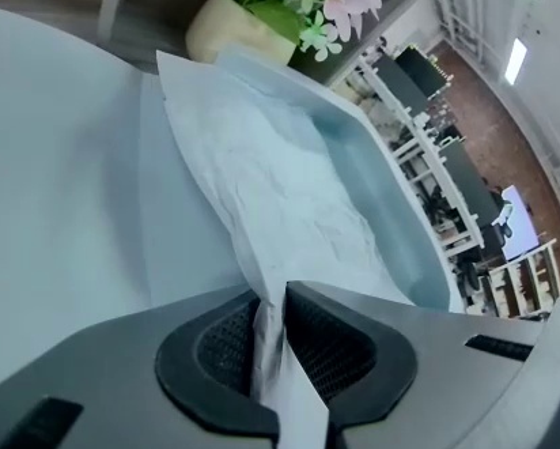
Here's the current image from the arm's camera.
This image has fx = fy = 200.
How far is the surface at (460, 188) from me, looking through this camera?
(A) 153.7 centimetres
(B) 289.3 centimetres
A
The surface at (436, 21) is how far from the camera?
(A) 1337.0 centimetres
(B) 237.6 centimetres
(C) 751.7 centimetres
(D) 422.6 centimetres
B
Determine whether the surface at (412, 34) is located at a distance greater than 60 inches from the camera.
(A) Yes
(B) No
A
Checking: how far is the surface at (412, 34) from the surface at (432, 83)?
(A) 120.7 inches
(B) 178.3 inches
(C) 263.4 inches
A
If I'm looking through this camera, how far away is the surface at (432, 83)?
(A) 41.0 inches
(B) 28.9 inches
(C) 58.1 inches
C
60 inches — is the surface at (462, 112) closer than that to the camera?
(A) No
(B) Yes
A
